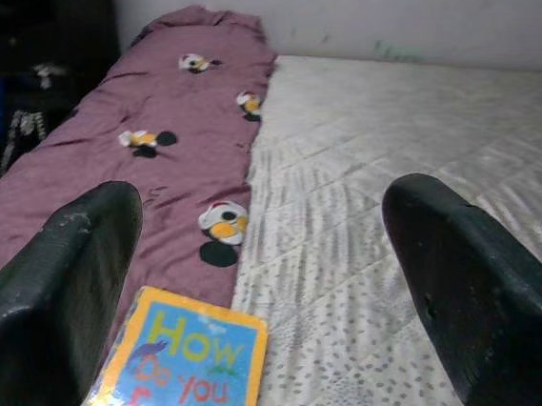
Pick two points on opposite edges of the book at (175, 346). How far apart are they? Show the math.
Physical size ~ 16.4 cm
Opposite edges: (113, 346), (266, 346)
Size in pixels = 266 - 113 = 153 px
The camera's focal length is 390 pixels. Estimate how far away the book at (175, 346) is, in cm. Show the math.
Distance = focal length * physical size / size in pixels = 390 * 16.4 / 153 = 41.8 cm
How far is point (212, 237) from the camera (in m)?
0.579
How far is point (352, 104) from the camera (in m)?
1.048
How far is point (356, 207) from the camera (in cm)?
68.3
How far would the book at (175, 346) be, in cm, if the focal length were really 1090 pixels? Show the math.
Distance = focal length * physical size / size in pixels = 1090 * 16.4 / 153 = 116.8 cm
